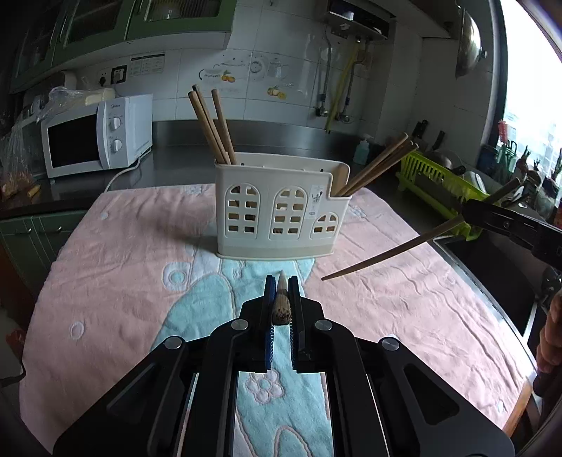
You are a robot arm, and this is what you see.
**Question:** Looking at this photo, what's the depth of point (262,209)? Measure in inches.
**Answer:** 10.9 inches

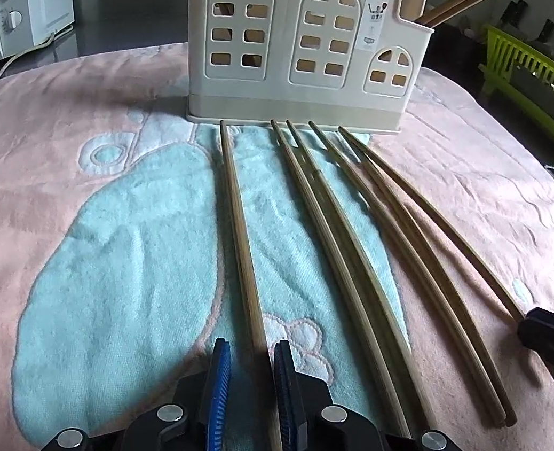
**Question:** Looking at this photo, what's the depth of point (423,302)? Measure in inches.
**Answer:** 6.1 inches

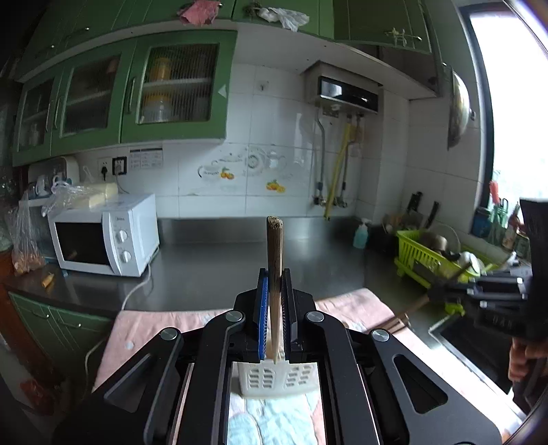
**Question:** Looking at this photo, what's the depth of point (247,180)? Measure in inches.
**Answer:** 39.0 inches

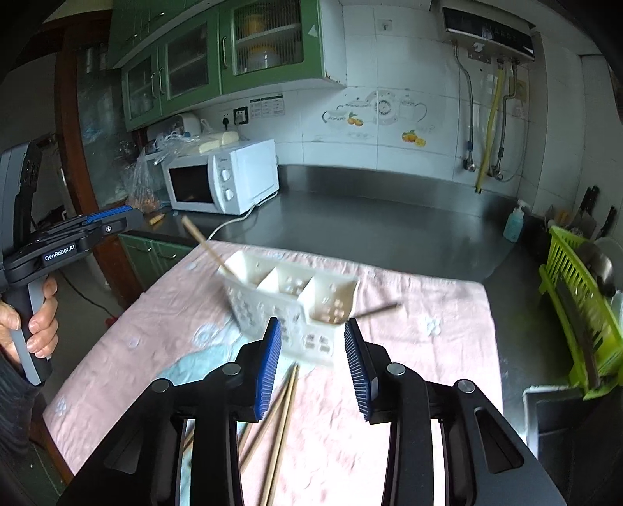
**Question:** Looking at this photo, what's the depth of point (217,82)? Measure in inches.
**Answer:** 23.7 inches

